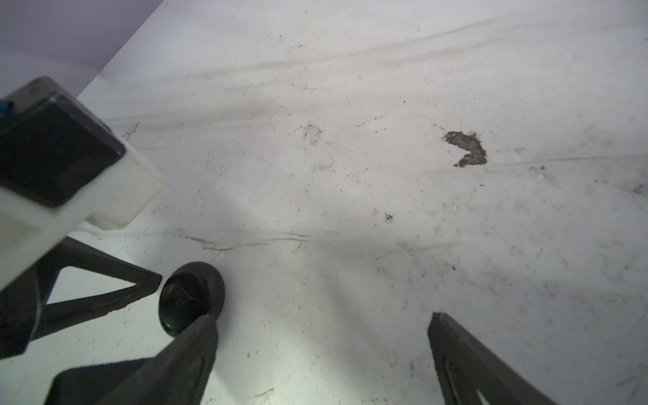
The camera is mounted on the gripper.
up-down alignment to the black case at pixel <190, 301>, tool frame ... Down 4.3 cm.
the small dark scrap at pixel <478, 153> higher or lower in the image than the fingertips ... Higher.
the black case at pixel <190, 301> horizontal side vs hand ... Left.
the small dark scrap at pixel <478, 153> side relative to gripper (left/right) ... Right.
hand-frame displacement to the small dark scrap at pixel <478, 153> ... Right 11.0 cm, then up 4.3 cm, then forward 9.4 cm.
